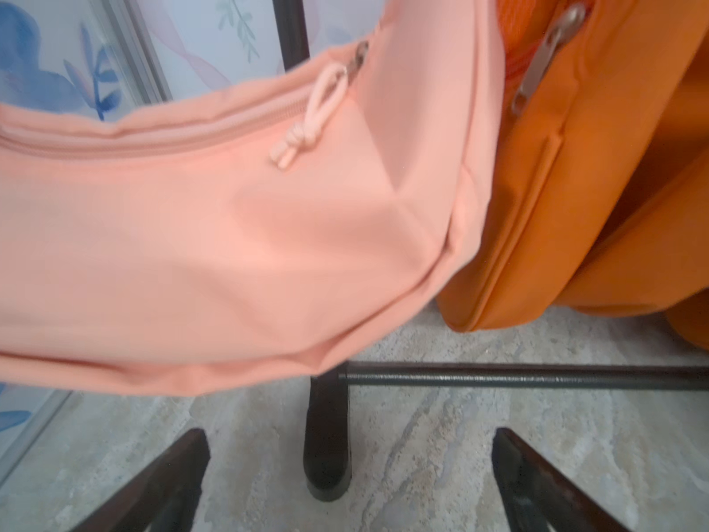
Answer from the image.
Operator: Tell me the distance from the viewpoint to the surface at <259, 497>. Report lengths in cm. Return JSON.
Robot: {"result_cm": 17.7}
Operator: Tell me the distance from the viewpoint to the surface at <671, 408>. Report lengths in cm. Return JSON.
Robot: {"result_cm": 20.5}
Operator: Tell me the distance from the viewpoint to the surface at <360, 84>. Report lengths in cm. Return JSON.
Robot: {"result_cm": 13.8}
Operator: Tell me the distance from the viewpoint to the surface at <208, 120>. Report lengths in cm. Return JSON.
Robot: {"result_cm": 15.2}
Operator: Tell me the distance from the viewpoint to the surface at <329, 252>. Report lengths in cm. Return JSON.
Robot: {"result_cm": 11.9}
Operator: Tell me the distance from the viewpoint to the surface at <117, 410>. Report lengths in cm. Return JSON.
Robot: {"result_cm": 21.9}
